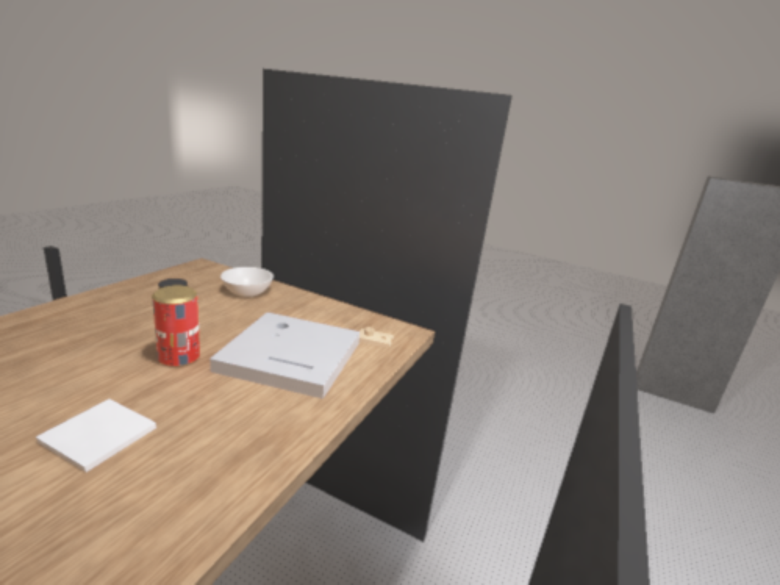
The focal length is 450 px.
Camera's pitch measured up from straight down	68°
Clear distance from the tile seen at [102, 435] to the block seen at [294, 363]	13.6 cm
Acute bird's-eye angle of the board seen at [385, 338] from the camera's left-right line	12°
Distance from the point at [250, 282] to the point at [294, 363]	39.9 cm
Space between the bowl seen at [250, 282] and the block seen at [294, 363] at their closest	11.2 cm
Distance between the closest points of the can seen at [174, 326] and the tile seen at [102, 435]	10.7 cm
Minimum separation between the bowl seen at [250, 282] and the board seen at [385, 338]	25.6 cm
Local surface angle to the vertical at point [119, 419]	90°
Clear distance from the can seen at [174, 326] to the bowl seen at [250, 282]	21.1 cm
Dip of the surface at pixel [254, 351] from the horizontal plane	0°
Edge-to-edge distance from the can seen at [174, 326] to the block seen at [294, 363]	3.8 cm
